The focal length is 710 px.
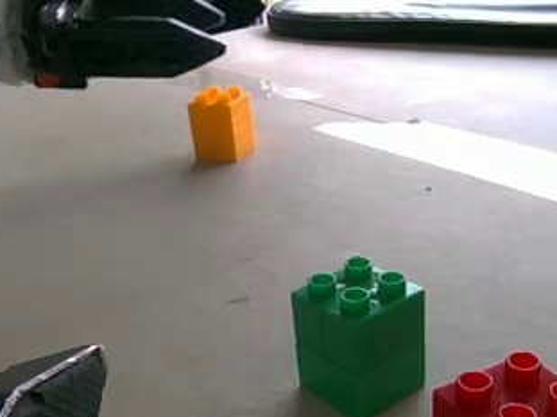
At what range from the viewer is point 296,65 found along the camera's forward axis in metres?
0.71

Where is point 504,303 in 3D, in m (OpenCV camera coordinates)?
(0.086, 0.037, 0.271)

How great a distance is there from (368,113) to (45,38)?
235 mm

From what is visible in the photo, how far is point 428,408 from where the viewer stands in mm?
222

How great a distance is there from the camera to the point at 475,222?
1.110 ft

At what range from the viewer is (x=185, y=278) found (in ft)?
1.04

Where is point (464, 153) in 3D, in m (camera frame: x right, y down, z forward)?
(0.109, -0.032, 0.424)

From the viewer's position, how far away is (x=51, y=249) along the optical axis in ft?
1.18

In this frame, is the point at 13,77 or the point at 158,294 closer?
the point at 158,294

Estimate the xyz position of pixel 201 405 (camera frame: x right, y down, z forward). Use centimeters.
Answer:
(-2.6, 6.7, 23.7)

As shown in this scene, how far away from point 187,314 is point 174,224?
9.3cm

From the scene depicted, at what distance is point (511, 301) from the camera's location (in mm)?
270

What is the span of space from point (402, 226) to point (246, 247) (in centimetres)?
7.5

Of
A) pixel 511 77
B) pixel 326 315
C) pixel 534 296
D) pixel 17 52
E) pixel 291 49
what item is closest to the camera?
pixel 326 315

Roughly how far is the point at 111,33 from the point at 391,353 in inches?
9.45

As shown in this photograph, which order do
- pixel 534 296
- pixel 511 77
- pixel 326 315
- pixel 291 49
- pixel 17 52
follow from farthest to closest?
pixel 291 49 > pixel 511 77 > pixel 17 52 > pixel 534 296 > pixel 326 315

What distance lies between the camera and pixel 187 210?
38.9 cm

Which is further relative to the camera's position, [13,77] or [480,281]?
[13,77]

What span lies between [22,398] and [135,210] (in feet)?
1.06

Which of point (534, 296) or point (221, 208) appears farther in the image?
point (221, 208)

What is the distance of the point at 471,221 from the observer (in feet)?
1.11

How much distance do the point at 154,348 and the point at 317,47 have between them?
57.1 centimetres

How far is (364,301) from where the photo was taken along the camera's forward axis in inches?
8.37
